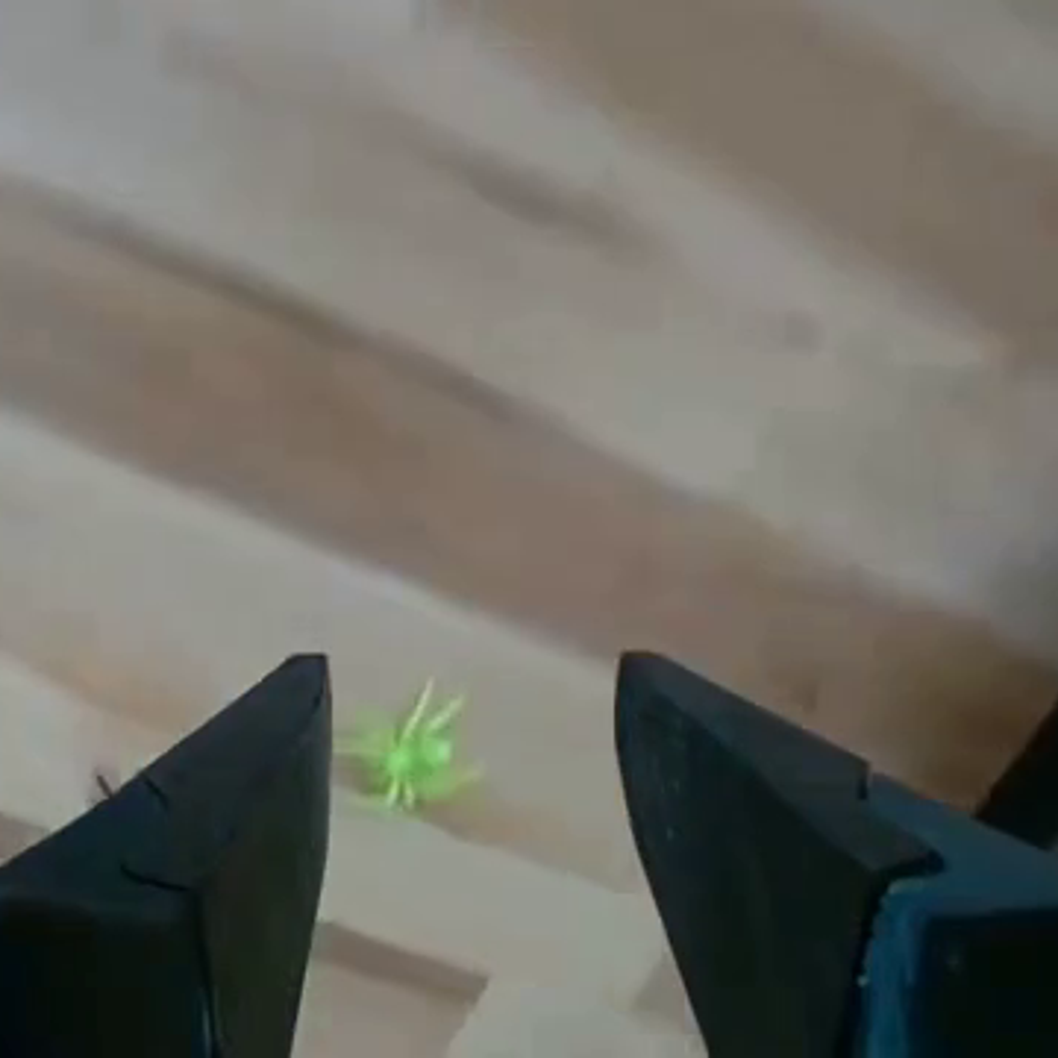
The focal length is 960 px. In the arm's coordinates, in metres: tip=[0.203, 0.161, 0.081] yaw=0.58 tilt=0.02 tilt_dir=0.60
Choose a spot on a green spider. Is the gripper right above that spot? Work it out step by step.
Green spider: at (401, 750)
Spot straight below the gripper: (443, 460)
Gap right in the picture: about -0.009 m
Gap up in the picture: about -0.068 m
Picture right, in the arm's axes = (cos(yaw), sin(yaw)) = (cos(0.58), sin(0.58)) = (0.836, 0.548)
Picture up, in the arm's axes = (-sin(yaw), cos(yaw)) = (-0.548, 0.836)
Move = gap right * picture right + gap up * picture up = -0.009 * (0.836, 0.548) + (-0.068) * (-0.548, 0.836) = (0.030, -0.062) m
Target = tip + move = (0.203, 0.161) + (0.030, -0.062) = (0.233, 0.099) m
Length of the move = sqrt(0.030^2 + (-0.062)^2) = 0.069 m
Lined up (within 0.02 m)? 0.069 >= 0.02, so no
